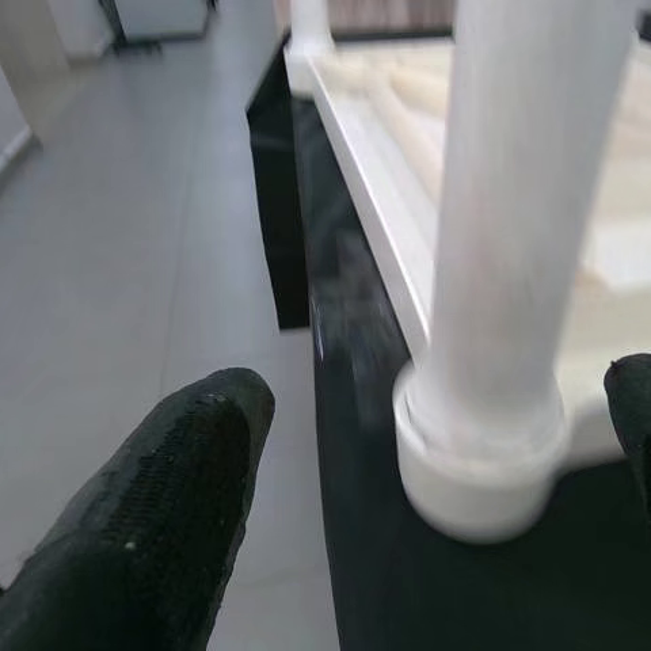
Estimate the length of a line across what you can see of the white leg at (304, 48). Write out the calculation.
True size ≈ 4.0 cm
Endpoints: (288, 48), (331, 48)
Size in pixels = 331 − 288 = 43 px
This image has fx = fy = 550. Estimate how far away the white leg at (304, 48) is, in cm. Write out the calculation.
Depth = focal length × true size / size in pixels = 550 × 4.0 / 43 = 51.2 cm
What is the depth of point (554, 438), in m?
0.161
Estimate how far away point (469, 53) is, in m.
0.106
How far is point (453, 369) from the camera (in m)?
0.152
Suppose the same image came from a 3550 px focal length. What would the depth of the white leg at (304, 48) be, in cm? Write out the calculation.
Depth = focal length × true size / size in pixels = 3550 × 4.0 / 43 = 330.2 cm
